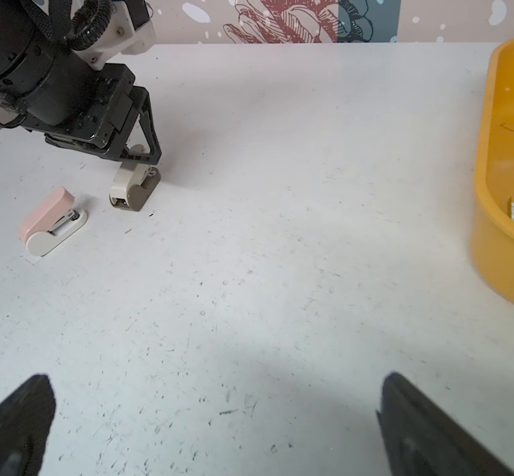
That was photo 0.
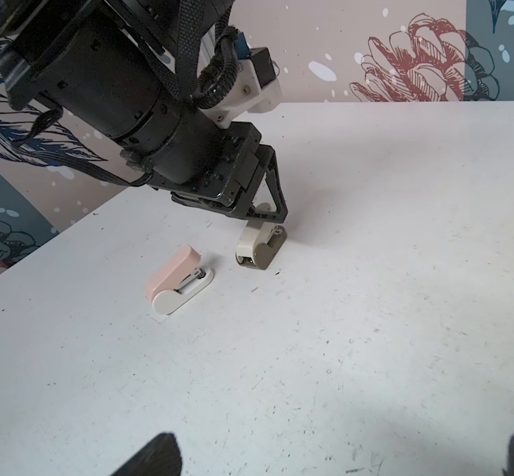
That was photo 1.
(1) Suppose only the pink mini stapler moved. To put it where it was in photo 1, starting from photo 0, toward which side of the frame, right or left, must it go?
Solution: right
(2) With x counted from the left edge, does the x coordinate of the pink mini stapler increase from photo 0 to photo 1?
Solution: yes
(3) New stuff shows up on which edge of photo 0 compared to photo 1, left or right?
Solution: right
